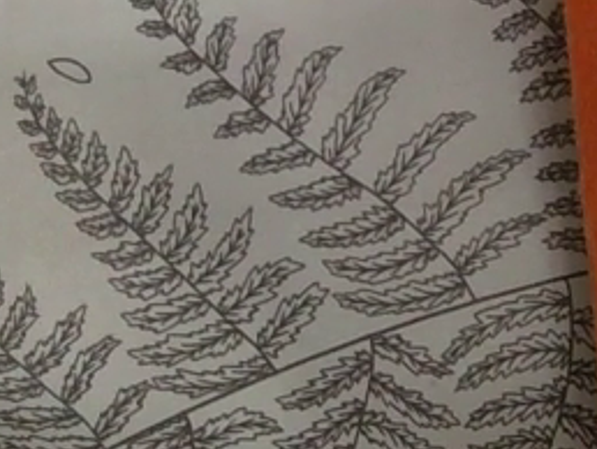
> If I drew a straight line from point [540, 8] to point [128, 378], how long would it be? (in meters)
0.066 m.
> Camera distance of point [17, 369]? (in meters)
0.105 m.
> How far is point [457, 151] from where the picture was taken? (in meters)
0.107 m.
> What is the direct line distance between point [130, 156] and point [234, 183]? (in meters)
0.013 m.
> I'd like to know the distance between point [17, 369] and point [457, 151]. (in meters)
0.057 m.
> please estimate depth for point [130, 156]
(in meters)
0.105 m.
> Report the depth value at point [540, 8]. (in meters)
0.107 m.
